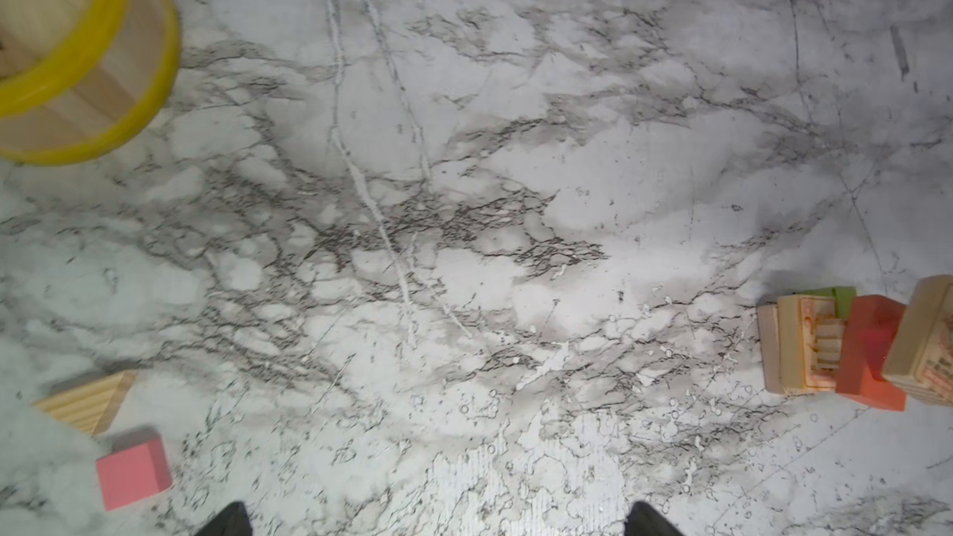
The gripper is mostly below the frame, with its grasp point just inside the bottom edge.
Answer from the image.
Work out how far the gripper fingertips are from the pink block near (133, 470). 0.231 meters
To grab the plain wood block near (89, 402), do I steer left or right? left
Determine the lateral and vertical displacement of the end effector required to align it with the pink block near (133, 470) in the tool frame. left 0.177 meters; down 0.102 meters
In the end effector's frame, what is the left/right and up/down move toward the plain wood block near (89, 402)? left 0.205 meters; down 0.070 meters
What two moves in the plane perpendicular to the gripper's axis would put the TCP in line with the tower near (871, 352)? right 0.259 meters; down 0.043 meters
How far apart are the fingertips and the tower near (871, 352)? 0.293 meters
